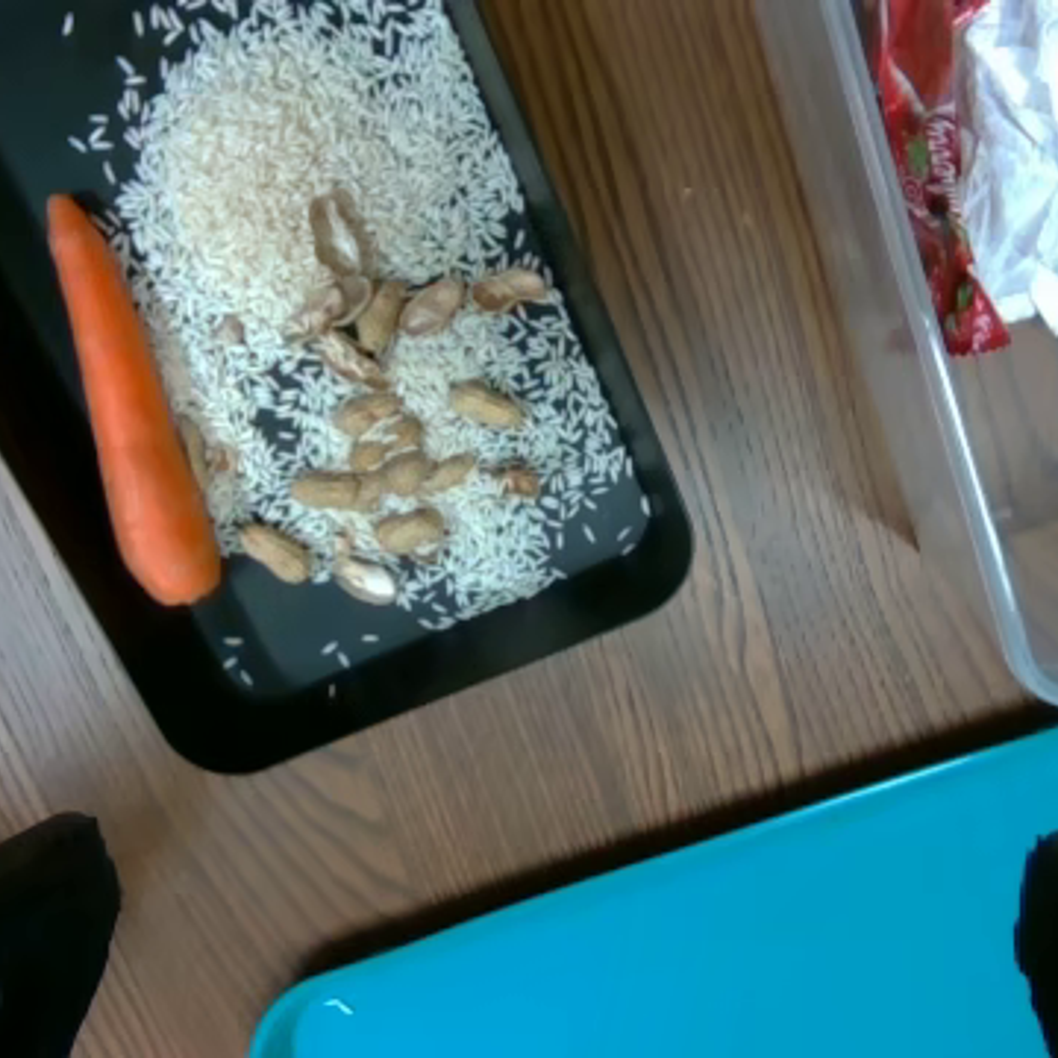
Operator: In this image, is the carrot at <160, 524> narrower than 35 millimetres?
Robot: Yes
